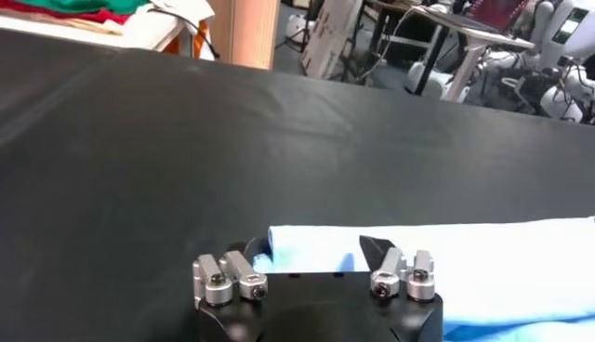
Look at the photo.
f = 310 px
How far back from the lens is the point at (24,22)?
Somewhere near 49 cm.
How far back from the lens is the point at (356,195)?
Somewhere near 31 cm.
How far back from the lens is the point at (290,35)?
Somewhere near 350 cm.
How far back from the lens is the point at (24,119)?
Somewhere near 31 cm.
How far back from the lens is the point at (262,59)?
Somewhere near 146 cm.
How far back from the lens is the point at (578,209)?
Somewhere near 36 cm.
